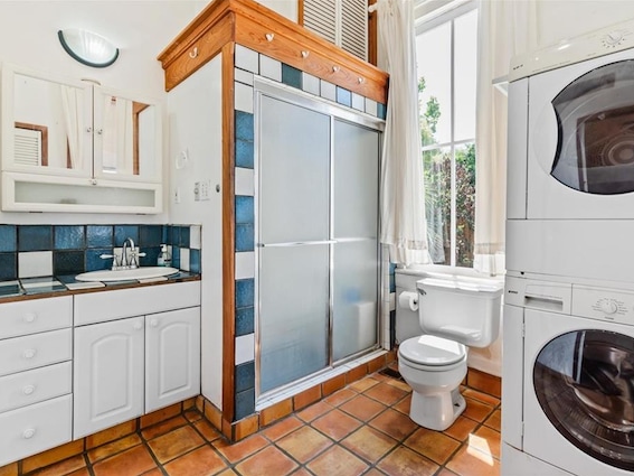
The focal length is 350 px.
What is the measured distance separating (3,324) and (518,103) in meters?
2.35

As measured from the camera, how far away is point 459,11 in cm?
248

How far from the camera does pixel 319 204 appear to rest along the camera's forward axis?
7.61 ft

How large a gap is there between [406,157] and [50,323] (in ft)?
7.43

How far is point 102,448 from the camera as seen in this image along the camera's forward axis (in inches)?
71.7

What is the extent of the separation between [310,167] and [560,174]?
54.7 inches

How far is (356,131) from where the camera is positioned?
101 inches

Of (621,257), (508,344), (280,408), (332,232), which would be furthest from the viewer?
(332,232)

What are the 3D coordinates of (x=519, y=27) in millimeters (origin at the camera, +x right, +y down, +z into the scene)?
(1173, -1215, 1959)

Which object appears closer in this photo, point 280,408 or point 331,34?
point 280,408

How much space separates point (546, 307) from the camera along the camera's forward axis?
1.30 metres

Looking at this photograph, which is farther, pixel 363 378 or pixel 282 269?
pixel 363 378

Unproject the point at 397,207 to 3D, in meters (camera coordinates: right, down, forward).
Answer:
(0.60, -0.22, 2.55)

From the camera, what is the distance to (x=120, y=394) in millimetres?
1845

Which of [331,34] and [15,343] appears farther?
[331,34]

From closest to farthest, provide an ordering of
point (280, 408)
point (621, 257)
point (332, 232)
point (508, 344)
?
point (621, 257)
point (508, 344)
point (280, 408)
point (332, 232)

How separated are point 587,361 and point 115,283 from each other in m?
2.14

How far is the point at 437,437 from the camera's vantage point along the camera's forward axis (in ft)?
6.08

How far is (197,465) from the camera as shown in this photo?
1675 mm

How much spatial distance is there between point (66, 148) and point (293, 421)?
6.77 ft

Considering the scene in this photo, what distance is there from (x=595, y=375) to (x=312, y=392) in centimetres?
153

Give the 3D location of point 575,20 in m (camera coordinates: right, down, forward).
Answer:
(1.43, -1.20, 1.86)

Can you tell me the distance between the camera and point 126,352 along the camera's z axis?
73.6 inches
